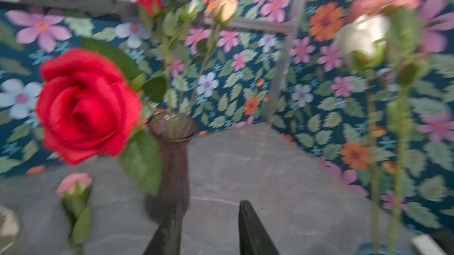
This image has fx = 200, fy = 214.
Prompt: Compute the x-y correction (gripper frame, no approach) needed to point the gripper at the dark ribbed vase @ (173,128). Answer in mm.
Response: 82 millimeters to the left, 142 millimeters down

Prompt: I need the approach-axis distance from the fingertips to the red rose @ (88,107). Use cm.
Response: approximately 4 centimeters

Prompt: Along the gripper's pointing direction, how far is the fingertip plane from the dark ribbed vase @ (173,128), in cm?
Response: approximately 27 centimeters

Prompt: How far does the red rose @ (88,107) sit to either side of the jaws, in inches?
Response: 3 inches to the left

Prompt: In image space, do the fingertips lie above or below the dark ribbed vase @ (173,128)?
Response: below

